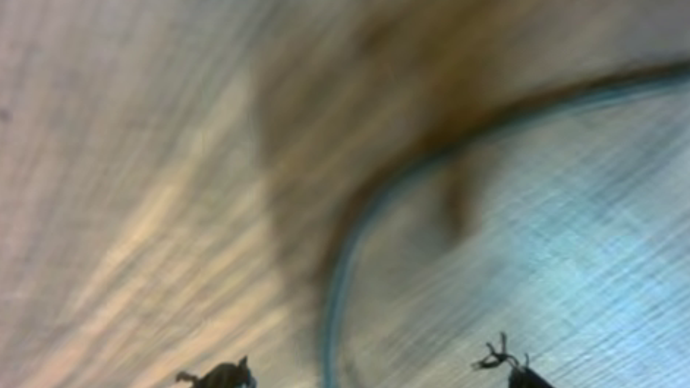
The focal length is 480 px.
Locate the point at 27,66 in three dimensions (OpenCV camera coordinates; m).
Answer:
(-0.074, -0.030, 0.118)

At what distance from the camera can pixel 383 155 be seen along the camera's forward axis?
109mm

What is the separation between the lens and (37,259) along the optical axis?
0.478 ft

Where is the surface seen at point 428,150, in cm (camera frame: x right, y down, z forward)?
(1.9, -1.0, 10.6)

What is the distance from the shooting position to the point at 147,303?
0.145m

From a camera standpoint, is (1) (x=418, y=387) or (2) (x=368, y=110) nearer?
(2) (x=368, y=110)

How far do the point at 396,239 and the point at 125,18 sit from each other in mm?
78

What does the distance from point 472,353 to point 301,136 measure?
0.076 meters

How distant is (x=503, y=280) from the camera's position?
117 millimetres

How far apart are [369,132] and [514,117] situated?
0.104 ft

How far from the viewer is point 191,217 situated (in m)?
0.127

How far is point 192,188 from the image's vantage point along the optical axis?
0.123 meters

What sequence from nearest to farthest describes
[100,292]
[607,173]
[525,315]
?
[607,173]
[525,315]
[100,292]

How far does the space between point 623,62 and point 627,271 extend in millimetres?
50

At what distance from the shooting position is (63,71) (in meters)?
0.116

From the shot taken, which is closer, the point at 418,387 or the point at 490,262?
the point at 490,262

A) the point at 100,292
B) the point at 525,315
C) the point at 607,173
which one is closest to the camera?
the point at 607,173

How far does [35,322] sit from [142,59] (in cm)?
10.2

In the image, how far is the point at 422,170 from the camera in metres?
0.109

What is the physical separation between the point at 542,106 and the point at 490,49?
0.016 metres

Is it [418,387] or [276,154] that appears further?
[418,387]

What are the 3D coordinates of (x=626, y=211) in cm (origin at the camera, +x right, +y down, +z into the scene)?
(6.4, 0.4, 10.3)

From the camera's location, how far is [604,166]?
9.9cm
